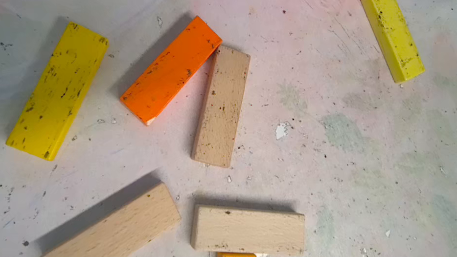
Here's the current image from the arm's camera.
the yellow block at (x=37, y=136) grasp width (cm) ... 3
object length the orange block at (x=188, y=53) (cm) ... 9
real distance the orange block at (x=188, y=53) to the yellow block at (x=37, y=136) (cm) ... 12
